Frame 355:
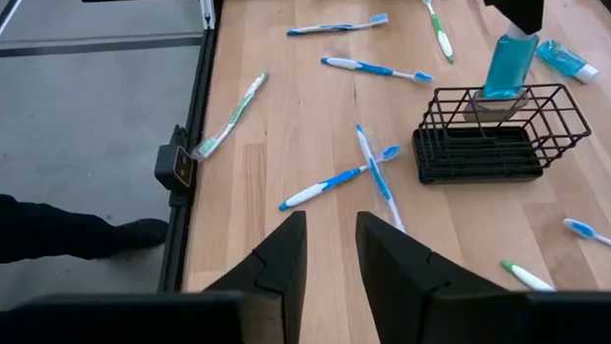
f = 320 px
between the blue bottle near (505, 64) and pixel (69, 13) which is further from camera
Pixel (69, 13)
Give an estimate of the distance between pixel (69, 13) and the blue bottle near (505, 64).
2591 mm
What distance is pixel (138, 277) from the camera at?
1198 mm
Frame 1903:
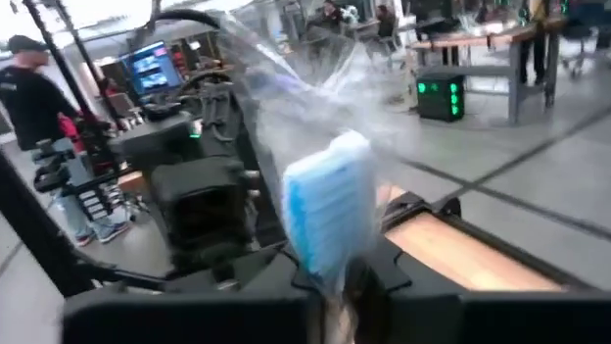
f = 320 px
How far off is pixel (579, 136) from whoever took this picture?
2627 mm
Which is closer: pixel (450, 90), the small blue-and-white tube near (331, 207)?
The small blue-and-white tube near (331, 207)
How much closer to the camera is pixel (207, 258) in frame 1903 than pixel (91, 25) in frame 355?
1729 mm
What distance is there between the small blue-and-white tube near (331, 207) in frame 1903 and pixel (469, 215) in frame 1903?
2319 mm
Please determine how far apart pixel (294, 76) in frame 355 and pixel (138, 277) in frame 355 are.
1070 mm
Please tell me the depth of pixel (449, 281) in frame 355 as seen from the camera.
62 mm
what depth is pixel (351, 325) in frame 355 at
343 mm
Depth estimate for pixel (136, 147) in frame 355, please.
1491 mm
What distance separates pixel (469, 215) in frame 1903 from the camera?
2100 mm
